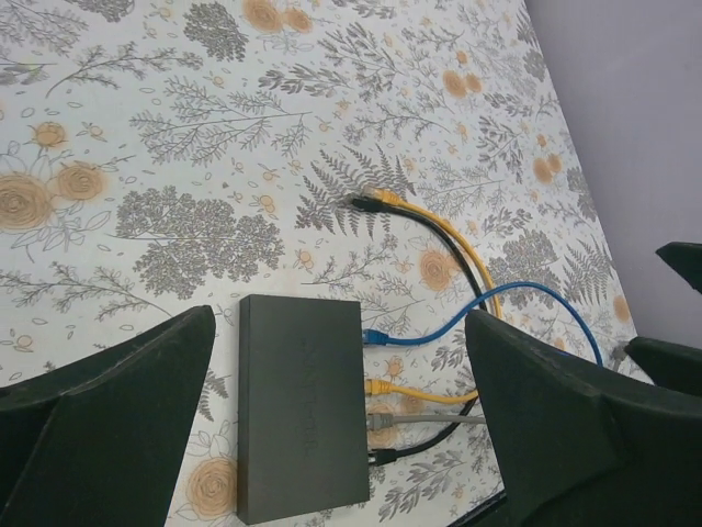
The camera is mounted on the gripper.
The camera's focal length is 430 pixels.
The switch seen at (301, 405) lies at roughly 32.4 cm from the camera.
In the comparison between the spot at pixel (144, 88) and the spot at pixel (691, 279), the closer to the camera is the spot at pixel (691, 279).
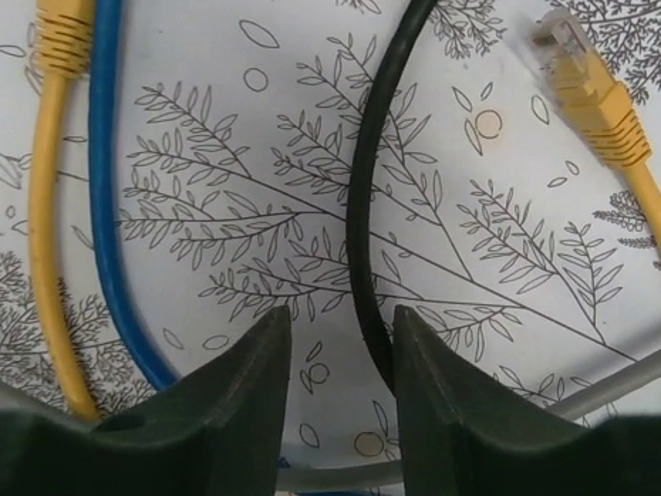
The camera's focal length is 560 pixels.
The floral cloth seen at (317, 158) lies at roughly 14.9 cm from the camera.
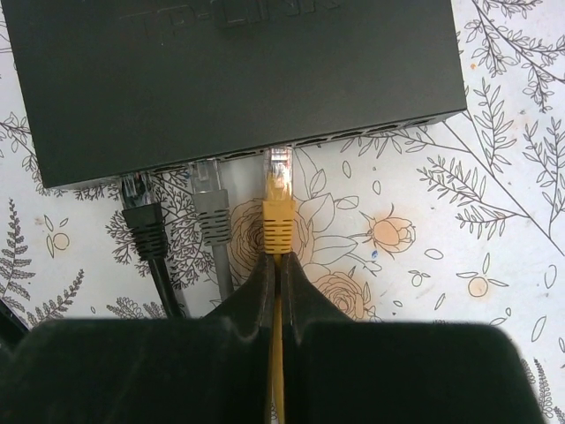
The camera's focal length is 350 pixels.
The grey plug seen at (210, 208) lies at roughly 14.0 cm from the camera.
